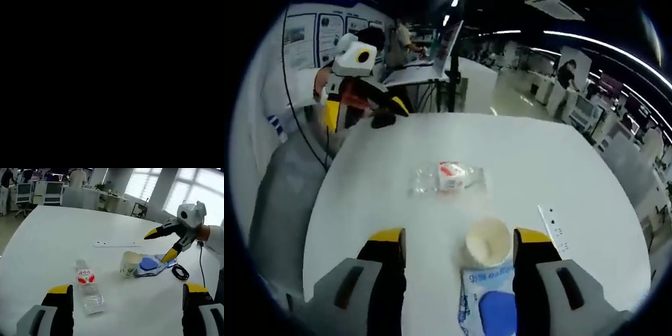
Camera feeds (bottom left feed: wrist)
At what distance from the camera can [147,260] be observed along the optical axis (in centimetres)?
47.6

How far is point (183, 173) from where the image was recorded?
165.0 cm

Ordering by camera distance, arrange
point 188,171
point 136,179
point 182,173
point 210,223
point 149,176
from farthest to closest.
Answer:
point 136,179 → point 149,176 → point 182,173 → point 188,171 → point 210,223

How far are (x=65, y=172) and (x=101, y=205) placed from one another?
259.3 centimetres

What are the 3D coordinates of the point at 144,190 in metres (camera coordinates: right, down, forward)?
(1.157, -2.276, 3.130)

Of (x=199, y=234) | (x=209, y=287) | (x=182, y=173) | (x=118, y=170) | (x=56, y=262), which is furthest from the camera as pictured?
(x=118, y=170)

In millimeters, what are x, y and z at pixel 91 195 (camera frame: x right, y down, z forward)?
(-259, -646, 1040)

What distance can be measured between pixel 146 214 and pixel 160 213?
600 millimetres

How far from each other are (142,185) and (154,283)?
4025 mm

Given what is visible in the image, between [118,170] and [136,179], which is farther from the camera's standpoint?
[118,170]

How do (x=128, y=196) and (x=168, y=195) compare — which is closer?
(x=168, y=195)

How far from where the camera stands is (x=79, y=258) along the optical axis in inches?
15.10

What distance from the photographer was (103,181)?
4844 mm

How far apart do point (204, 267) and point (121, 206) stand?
3263 mm

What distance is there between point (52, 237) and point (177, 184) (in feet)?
10.41

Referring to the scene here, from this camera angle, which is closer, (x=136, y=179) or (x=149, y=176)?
(x=149, y=176)

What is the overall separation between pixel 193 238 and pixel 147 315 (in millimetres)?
264

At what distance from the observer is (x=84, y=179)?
82.58 inches

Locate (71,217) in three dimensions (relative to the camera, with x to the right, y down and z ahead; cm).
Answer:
(-30.7, -24.3, 66.9)

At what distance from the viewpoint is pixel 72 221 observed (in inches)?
24.44

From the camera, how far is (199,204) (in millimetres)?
168

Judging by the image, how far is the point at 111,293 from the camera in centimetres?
29.8

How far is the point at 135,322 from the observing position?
0.23m
